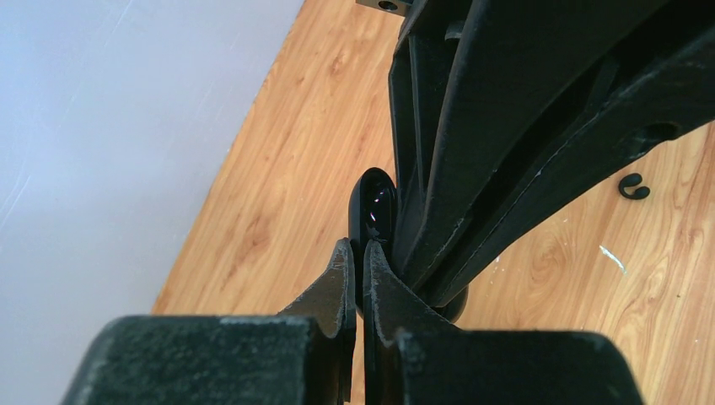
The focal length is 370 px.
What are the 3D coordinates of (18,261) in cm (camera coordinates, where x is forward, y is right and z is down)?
(45.0, -43.2, 7.0)

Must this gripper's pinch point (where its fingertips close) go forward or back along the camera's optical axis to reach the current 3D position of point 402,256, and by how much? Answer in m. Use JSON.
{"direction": "back", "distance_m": 0.034}

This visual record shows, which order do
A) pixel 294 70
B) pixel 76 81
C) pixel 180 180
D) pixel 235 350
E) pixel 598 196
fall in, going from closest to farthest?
pixel 235 350 < pixel 598 196 < pixel 76 81 < pixel 180 180 < pixel 294 70

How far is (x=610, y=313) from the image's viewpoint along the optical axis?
338 millimetres

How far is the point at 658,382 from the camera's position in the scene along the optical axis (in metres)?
0.308

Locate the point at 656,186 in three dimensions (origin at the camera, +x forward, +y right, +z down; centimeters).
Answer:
(35.4, 28.7, -2.0)

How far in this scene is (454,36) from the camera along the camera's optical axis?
0.299 feet

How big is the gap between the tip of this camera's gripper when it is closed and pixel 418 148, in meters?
0.058

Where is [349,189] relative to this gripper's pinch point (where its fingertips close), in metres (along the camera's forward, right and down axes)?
(0.365, -0.019, -0.041)

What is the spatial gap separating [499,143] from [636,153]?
0.089 ft

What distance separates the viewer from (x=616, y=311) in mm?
336

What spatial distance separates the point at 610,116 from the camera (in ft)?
0.206

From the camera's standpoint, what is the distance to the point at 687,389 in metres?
0.299

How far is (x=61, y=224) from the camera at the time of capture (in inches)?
18.83

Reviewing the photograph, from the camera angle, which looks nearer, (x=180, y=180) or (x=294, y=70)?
(x=180, y=180)

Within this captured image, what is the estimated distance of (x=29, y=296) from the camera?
470 millimetres

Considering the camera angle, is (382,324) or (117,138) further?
(117,138)

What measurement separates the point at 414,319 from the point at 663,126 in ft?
0.192

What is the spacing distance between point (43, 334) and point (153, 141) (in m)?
0.304

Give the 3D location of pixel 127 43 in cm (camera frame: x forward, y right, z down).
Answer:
(48.5, -31.8, -21.9)

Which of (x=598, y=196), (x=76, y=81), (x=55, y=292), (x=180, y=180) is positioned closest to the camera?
(x=598, y=196)

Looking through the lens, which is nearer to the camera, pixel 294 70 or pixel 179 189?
pixel 179 189

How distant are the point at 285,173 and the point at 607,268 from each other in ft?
1.444

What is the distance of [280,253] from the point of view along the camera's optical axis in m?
0.530

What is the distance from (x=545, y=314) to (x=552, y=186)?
334 millimetres

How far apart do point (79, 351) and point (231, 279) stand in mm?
245

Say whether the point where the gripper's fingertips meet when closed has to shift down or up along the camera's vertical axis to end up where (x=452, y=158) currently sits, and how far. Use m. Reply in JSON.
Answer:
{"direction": "up", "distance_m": 0.027}
